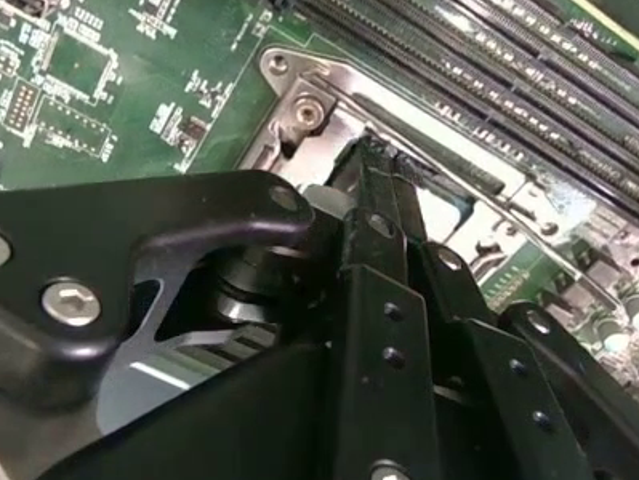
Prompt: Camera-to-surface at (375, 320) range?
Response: About 3.5 inches.

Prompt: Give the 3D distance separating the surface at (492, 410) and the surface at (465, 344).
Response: About 0.6 inches.

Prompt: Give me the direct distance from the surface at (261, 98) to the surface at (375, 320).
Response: About 3.9 inches.

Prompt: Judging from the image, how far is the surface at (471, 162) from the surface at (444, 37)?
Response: About 1.5 inches.

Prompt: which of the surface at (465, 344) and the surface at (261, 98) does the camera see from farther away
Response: The surface at (261, 98).

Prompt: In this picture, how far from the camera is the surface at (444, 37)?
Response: About 6.1 inches.

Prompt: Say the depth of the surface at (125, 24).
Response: About 6.4 inches.

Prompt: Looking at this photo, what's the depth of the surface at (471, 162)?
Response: About 7.0 inches.

